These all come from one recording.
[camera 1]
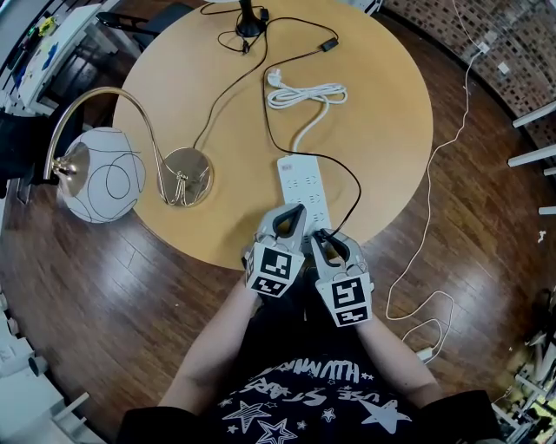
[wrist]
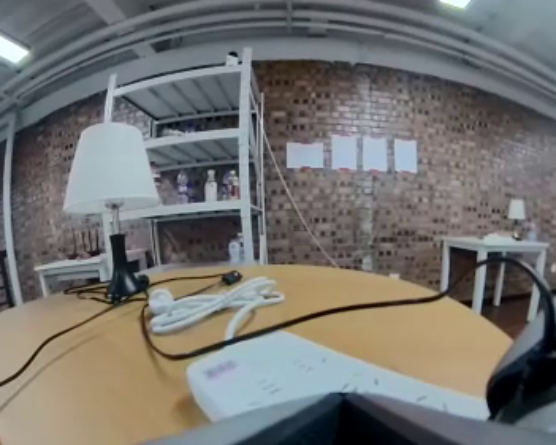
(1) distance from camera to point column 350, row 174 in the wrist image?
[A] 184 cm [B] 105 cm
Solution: [A]
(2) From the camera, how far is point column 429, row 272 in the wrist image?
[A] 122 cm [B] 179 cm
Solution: [B]
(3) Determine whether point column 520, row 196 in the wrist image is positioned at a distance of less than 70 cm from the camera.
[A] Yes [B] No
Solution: [B]
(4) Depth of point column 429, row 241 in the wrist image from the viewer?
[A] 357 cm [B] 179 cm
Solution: [B]
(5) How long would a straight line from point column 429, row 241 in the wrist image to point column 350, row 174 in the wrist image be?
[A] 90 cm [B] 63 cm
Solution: [A]
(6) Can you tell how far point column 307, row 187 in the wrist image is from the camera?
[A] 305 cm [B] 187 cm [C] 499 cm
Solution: [B]
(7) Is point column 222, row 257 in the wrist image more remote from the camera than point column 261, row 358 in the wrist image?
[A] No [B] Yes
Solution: [B]
